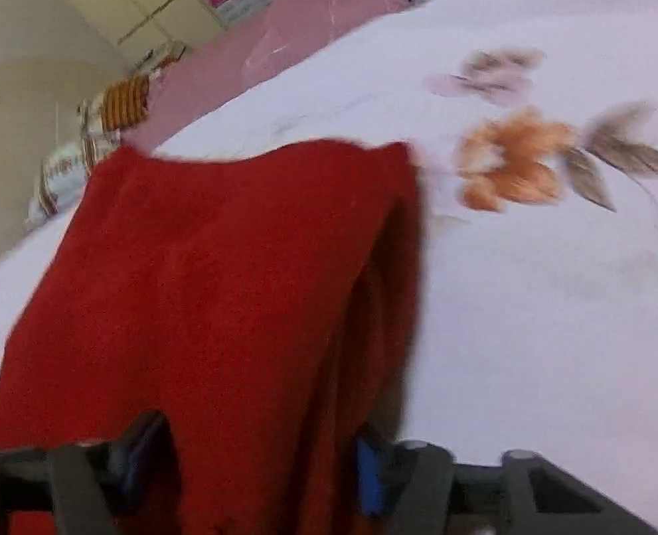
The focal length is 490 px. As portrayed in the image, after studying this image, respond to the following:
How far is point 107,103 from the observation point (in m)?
1.83

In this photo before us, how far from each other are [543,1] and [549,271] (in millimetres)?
199

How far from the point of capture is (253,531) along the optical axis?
101mm

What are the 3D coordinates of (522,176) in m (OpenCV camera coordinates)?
(0.081, -0.038, 0.192)

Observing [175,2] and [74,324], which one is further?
[175,2]

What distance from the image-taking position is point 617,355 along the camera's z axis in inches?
5.10

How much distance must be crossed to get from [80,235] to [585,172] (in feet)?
0.70

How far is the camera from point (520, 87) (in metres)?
0.22

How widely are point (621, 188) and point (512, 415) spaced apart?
0.09m

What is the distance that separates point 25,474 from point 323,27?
118.8 centimetres

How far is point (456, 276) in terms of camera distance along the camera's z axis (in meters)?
0.18

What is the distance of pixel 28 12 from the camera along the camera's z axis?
192.1 centimetres

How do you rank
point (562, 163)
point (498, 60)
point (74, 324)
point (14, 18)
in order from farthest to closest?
1. point (14, 18)
2. point (498, 60)
3. point (562, 163)
4. point (74, 324)

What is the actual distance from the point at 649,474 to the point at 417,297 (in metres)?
0.11

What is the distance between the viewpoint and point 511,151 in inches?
8.00

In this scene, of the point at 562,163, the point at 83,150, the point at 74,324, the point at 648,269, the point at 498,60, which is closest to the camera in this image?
the point at 648,269

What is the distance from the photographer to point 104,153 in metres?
1.46

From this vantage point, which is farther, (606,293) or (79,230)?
(79,230)

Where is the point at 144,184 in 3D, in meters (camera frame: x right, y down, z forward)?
(-0.084, -0.040, 0.216)

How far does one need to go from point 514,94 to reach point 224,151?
21.9 centimetres

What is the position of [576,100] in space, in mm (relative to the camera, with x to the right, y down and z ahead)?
(114, -77, 196)

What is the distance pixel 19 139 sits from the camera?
1665 millimetres

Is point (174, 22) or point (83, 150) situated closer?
point (83, 150)
